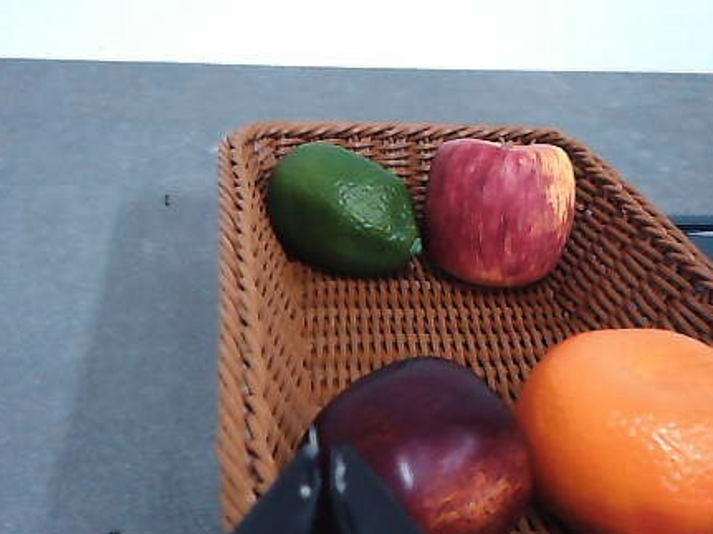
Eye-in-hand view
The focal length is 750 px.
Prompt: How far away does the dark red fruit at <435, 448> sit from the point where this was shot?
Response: 20.0 cm

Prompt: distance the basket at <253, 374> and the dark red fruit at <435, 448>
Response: 5.9 cm

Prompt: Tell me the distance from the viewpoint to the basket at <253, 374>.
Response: 22.2 cm

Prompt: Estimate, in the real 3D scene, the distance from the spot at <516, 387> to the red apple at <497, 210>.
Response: 7.9 cm

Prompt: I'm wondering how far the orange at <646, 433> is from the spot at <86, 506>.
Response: 18.4 cm

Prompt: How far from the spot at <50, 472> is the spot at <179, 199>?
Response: 22.6 cm

